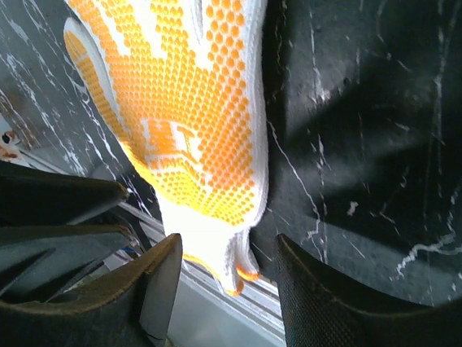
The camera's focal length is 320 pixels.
Query: The glove, left of the hand or right of it? Return JSON.
Result: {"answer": "left"}
Query: Teleop check — nudging the hand 2.1cm forward, would it still be short of the glove? Return JSON.
Result: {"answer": true}
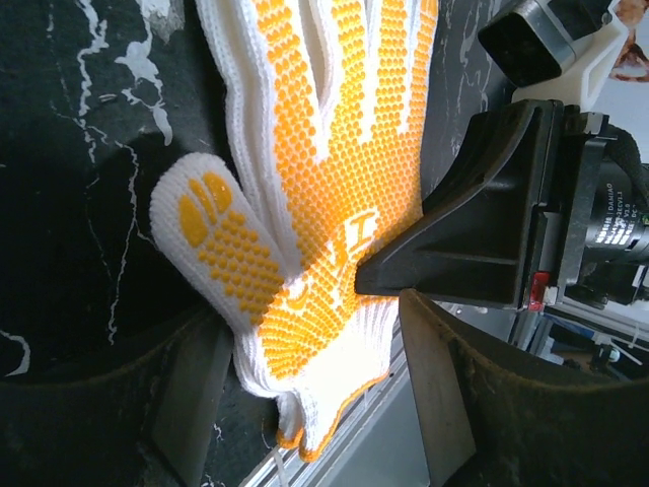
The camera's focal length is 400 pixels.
Query: Teleop check — nudging the hand 2cm forward, would it still be short of the glove? Return JSON.
Result: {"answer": true}
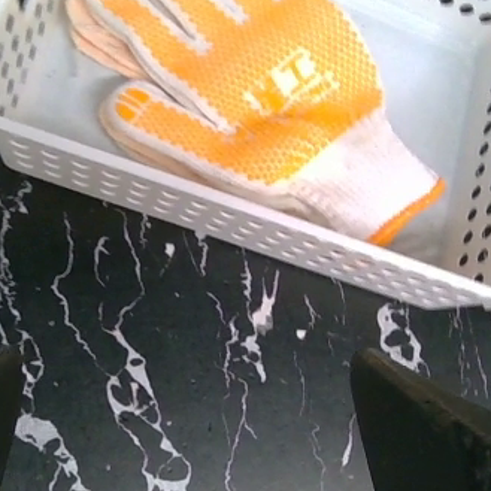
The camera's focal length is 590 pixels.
Query: Teleop check — nudging the hand 40cm forward, would it still be short of the yellow-palmed glove near column 270, row 109? Return JSON.
Result: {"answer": false}
